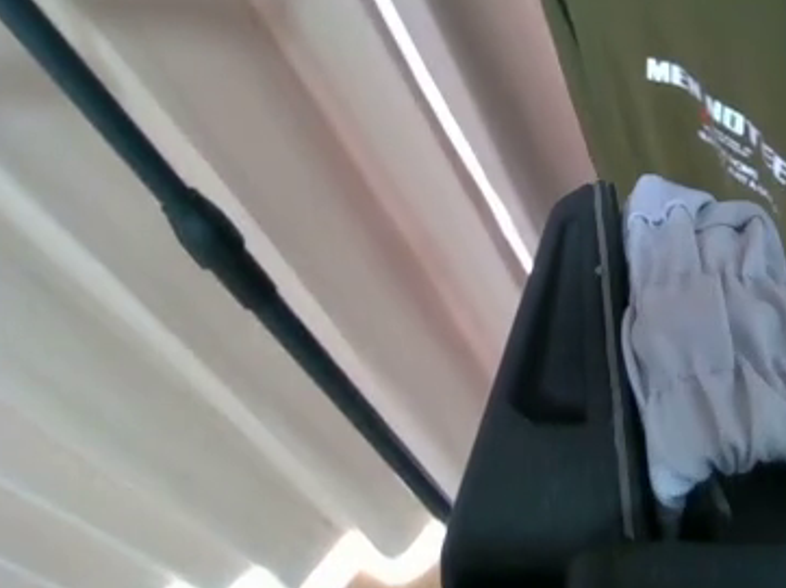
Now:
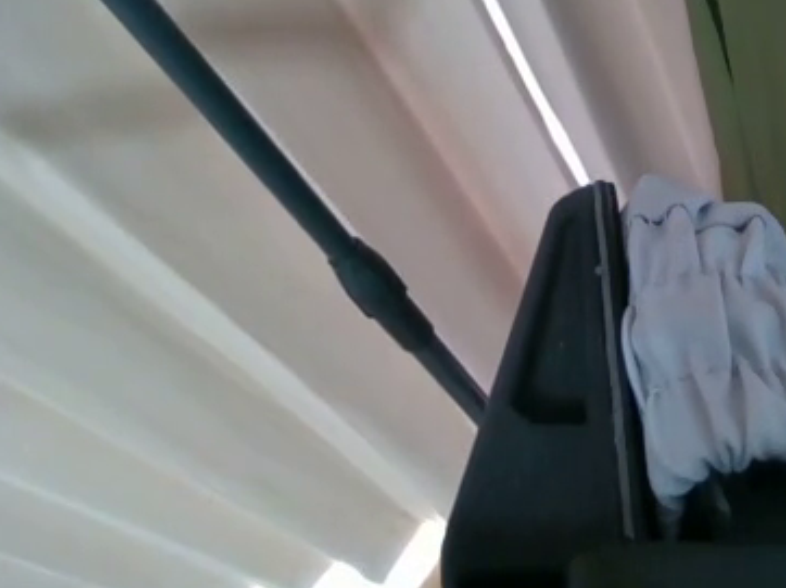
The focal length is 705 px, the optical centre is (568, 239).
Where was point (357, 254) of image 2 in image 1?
[187, 201]
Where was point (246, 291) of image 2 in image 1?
[154, 268]
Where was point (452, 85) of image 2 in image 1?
[351, 74]
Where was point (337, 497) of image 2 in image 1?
[257, 497]
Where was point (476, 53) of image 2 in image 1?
[370, 42]
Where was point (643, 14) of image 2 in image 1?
[542, 17]
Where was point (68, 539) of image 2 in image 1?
out of view
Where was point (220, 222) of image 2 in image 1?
[126, 194]
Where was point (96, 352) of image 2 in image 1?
[8, 320]
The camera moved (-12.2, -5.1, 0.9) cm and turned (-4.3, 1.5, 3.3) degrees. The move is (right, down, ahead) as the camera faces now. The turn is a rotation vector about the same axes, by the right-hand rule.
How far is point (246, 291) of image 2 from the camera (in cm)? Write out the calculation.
Match in image 1: (154, 268)
Lens distortion: small
Corrected for the turn = (154, 268) rotated by (4.3, -1.5, -3.3) degrees = (130, 240)
Parallax in x = 130 - 246 = -116 px
Pixels from centre = 130 - 568 = -438 px
Depth = (focal length * move right - pixels from centre * move ahead) / parallax = (705 * (-12.2) - (-438) * 0.9) / (-116) = (-8601 - (-394.2)) / (-116) = -8206.8 / (-116) = 70.7 cm
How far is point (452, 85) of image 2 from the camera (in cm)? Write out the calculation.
Match in image 1: (351, 74)
Lens distortion: small
Corrected for the turn = (351, 74) rotated by (4.3, -1.5, -3.3) degrees = (315, 29)
Parallax in x = 315 - 452 = -137 px
Pixels from centre = 315 - 568 = -253 px
Depth = (focal length * move right - pixels from centre * move ahead) / parallax = (705 * (-12.2) - (-253) * 0.9) / (-137) = (-8601 - (-227.7)) / (-137) = -8373.3 / (-137) = 61.1 cm
